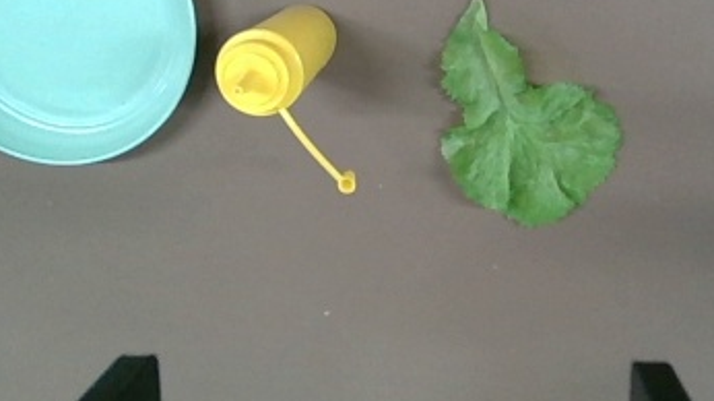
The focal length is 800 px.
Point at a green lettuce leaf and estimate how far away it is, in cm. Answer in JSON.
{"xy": [529, 151], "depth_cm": 57.5}
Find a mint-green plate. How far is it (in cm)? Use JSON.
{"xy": [44, 1], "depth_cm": 55.4}
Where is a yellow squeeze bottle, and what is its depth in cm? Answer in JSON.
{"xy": [269, 63], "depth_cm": 41.4}
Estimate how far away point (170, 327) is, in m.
0.617
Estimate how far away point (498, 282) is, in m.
0.609
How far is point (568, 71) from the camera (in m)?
0.572
